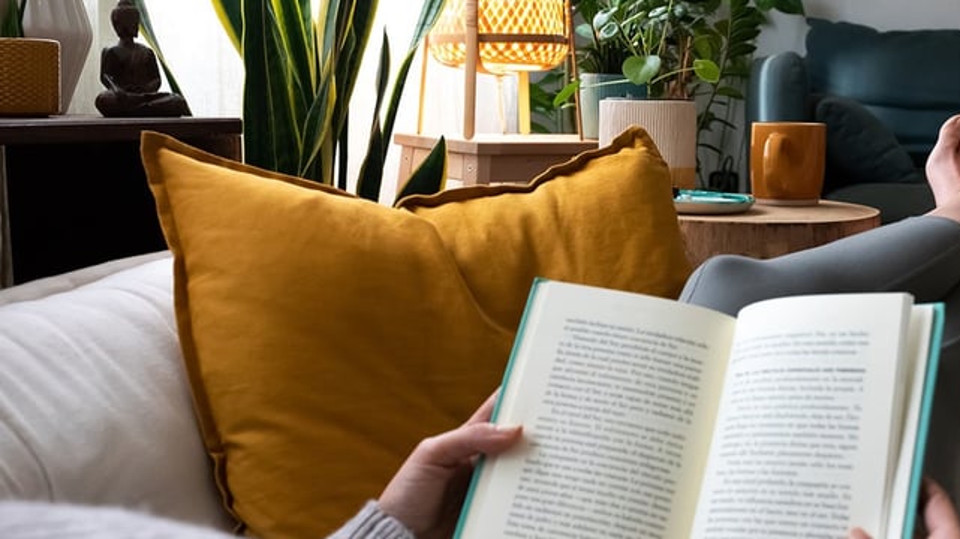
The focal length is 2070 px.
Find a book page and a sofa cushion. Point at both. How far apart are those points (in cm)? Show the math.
Book page: pixel (800, 460), depth ≈ 138.1 cm
Sofa cushion: pixel (375, 309), depth ≈ 164.8 cm
Difference across the image ≈ 33.3 cm
Depth difference = 164.8 - 138.1 = 26.7 cm
Distance = sqrt(difference across the image^2 + depth difference^2) = sqrt(33.3^2 + 26.7^2) = 42.7 cm
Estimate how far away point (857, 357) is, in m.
1.404
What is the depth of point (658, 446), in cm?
143.6
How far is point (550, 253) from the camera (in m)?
1.770
